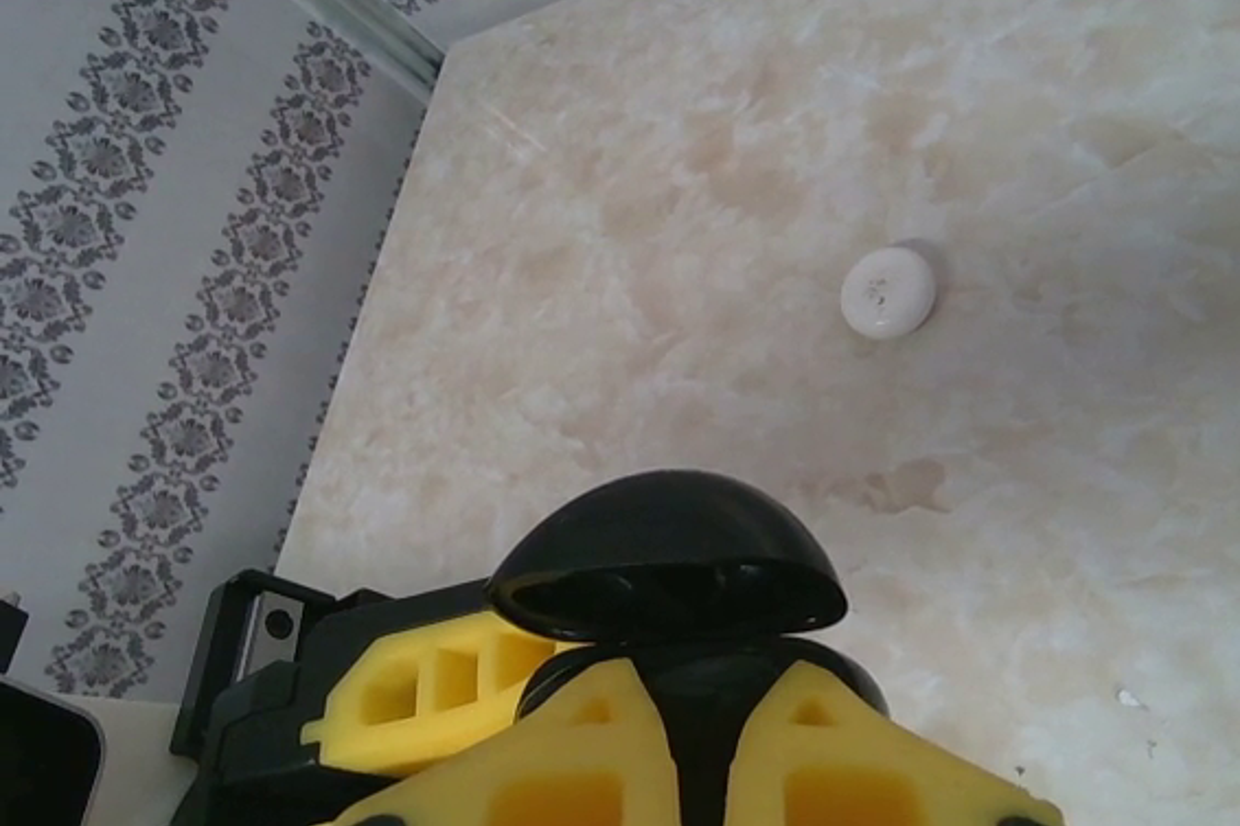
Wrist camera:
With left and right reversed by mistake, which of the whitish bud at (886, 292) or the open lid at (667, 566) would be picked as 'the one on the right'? The open lid
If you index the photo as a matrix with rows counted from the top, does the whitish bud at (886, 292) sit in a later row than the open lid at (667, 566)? No
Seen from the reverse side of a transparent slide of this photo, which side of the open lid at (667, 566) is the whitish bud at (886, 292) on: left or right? Left
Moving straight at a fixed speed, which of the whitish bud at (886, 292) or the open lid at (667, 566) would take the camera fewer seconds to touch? The open lid
